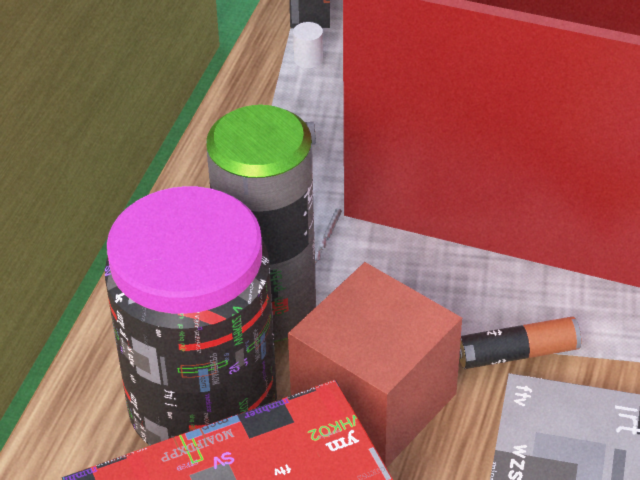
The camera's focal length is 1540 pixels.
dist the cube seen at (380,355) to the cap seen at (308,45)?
0.301 m
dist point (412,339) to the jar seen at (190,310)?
0.122 m
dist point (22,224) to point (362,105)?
0.821 m
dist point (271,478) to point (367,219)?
0.254 m
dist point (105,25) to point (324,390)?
1.041 m
